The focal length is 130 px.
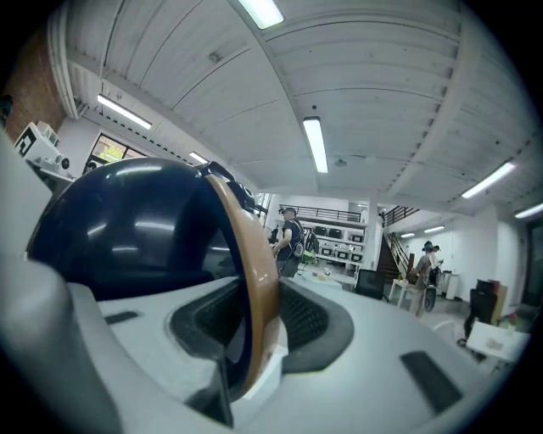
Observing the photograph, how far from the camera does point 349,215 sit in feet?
24.512

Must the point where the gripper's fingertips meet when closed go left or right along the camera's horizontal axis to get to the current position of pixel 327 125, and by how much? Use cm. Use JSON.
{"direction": "right", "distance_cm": 88.2}

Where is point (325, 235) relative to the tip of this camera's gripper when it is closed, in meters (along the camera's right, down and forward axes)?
(1.372, 0.381, 2.664)

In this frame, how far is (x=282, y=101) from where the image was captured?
113.4cm

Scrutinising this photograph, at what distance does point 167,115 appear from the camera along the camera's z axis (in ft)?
5.026

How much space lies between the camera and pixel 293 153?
2299 millimetres

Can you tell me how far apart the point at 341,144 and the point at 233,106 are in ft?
5.810

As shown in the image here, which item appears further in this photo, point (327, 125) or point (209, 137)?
point (209, 137)

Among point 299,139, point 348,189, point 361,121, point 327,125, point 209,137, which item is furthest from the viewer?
point 348,189

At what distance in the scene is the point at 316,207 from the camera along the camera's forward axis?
800.5 cm

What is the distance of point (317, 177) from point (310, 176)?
190 mm

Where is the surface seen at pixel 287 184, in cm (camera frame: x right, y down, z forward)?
(62.7, -95.4, 370.3)

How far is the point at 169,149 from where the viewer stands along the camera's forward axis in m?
2.911

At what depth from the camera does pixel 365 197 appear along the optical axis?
2.778 m

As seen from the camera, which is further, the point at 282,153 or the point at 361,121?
the point at 282,153

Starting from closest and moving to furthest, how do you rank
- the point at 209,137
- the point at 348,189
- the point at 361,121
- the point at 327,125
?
the point at 361,121 → the point at 327,125 → the point at 209,137 → the point at 348,189

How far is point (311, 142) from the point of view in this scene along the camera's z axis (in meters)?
1.505

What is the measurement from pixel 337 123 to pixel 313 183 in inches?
74.49

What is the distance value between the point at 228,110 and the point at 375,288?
140.11 inches

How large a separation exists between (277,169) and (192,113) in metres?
2.135

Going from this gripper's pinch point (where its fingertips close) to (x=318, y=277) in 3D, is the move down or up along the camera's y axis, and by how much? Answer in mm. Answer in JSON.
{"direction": "down", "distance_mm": 1018}

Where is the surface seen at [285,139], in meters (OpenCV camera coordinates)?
(0.332, -1.314, 1.974)

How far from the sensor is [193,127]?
6.544 feet

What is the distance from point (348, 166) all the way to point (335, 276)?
225.9 cm

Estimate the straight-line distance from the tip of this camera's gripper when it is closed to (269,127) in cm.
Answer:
223.2

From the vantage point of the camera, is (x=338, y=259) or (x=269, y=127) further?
(x=338, y=259)

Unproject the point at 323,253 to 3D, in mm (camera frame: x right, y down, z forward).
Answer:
(1316, 839, 2717)
